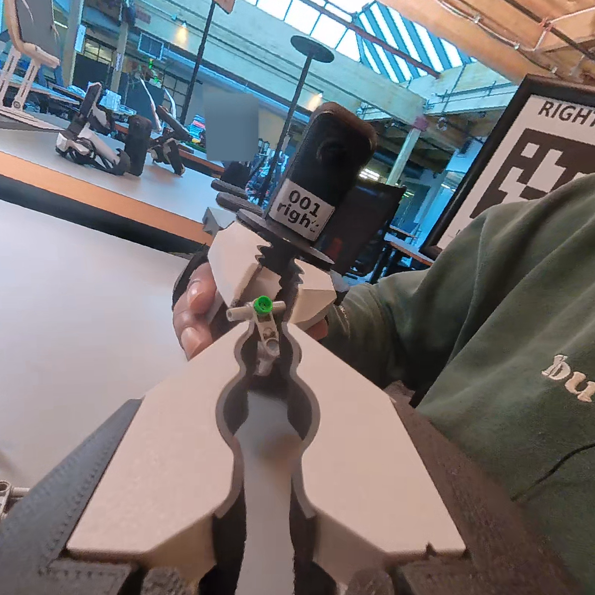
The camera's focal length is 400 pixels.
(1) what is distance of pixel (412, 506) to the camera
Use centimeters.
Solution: around 6.8 cm
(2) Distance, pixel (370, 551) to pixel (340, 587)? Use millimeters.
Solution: around 17 mm
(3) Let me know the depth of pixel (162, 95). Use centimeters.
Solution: around 509.8 cm
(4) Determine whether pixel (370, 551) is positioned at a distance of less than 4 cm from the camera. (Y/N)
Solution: N
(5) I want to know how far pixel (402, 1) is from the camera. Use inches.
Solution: around 198.8 in
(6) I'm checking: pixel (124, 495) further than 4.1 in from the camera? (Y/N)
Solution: N
